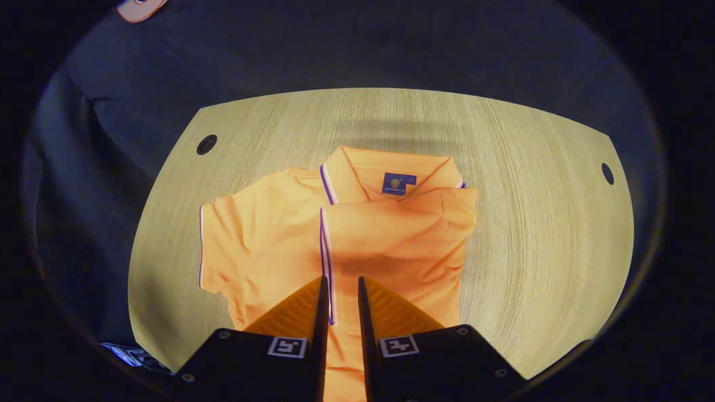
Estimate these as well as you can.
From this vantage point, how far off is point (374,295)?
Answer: 12.6 centimetres from the camera.
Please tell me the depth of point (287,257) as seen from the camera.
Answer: 23.6 centimetres.
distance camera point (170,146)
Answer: I'd estimate 40.1 centimetres.
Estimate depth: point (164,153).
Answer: It's about 39.4 centimetres away.
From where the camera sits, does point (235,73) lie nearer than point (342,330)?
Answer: No
